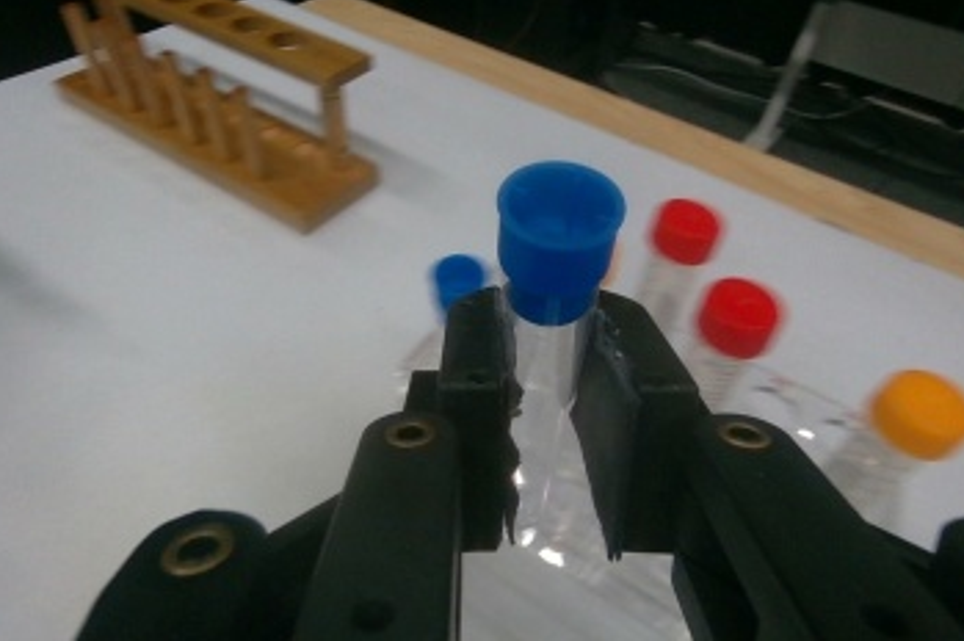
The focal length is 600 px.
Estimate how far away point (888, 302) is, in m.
0.35
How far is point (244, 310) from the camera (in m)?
0.31
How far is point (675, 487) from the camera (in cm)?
7.7
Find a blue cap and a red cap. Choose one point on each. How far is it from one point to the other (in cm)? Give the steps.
Blue cap: pixel (562, 205), depth ~ 6.6 cm
Red cap: pixel (741, 310), depth ~ 15.3 cm
Difference in the image plane ~ 5.9 cm
Depth difference = 15.3 - 6.6 = 8.7 cm
Distance = sqrt(difference in the image plane**2 + depth difference**2) = sqrt(5.9**2 + 8.7**2) = 10.5 cm
